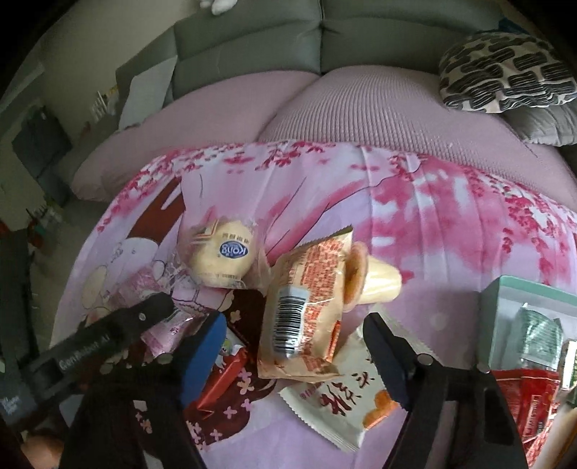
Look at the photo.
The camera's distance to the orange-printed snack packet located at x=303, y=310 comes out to 11.5 cm.
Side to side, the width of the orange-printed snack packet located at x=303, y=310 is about 4.6 cm.
